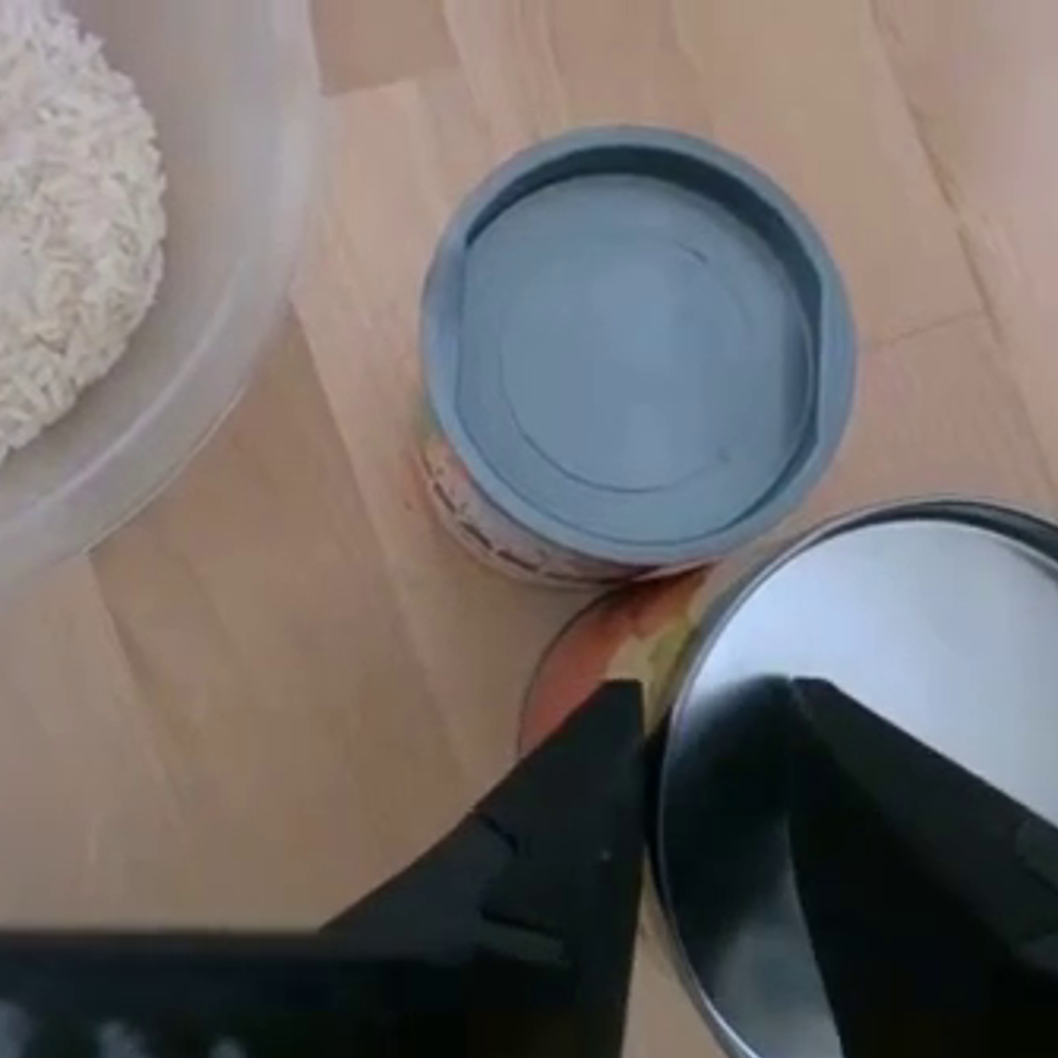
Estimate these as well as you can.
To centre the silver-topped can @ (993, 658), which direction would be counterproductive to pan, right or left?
left

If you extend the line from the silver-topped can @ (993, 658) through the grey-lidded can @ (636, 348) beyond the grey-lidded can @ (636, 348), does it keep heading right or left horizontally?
left

